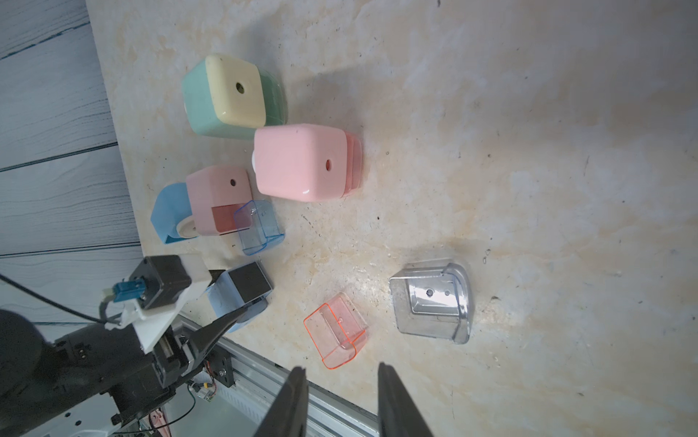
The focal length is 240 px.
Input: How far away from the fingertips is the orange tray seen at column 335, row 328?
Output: approx 8.4 inches
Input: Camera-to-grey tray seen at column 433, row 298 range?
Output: 8.9 inches.
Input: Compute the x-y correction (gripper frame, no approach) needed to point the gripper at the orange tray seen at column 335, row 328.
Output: It's 0.5 inches left and 5.7 inches down.
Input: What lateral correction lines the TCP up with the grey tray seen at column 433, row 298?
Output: 3.2 inches right, approximately.
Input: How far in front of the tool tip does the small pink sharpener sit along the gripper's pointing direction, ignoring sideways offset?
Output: Something like 8.3 inches.
